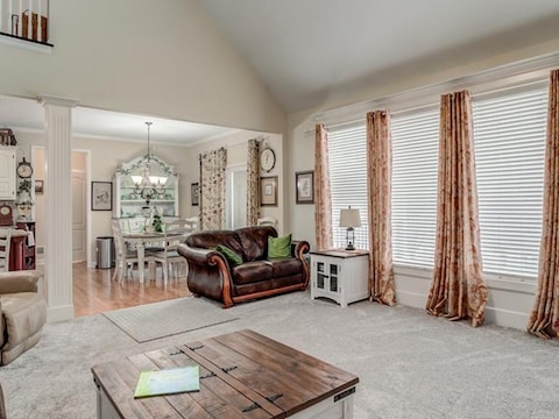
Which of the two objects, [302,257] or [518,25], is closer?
[518,25]

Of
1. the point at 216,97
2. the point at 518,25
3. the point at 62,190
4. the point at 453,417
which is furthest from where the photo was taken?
the point at 216,97

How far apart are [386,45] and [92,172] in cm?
649

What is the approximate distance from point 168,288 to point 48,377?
121 inches

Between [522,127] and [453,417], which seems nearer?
[453,417]

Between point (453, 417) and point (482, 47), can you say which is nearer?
point (453, 417)

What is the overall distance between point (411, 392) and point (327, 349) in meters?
0.90

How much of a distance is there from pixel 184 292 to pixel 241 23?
3.93 metres

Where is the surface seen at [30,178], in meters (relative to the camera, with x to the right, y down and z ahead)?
(-4.75, -0.59, 7.20)

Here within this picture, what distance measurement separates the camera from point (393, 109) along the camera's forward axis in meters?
4.70

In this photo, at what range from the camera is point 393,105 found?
4705mm

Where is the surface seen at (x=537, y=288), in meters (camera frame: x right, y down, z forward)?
(2.46, 0.75, 3.44)

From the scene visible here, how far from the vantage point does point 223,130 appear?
7.67 meters

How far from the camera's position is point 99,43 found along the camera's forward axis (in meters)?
4.38

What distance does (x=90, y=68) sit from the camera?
14.2 feet

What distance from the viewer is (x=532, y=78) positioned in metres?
3.51

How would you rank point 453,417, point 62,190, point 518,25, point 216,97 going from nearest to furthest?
1. point 453,417
2. point 518,25
3. point 62,190
4. point 216,97

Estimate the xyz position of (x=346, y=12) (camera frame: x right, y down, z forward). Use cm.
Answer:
(78, -229, 426)

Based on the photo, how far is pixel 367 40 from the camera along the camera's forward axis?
441 cm

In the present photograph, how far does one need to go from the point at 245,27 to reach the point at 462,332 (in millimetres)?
4691

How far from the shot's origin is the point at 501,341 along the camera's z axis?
328cm

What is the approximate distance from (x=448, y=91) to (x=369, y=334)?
2836mm

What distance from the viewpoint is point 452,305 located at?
3.95m
